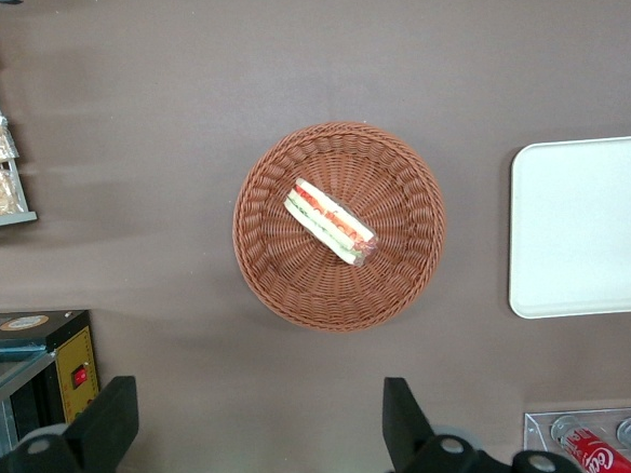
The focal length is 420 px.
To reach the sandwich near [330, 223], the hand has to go right.
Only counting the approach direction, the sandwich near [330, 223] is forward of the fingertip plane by 37.8 centimetres.
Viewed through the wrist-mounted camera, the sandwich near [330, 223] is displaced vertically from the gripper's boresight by 2.4 centimetres up.
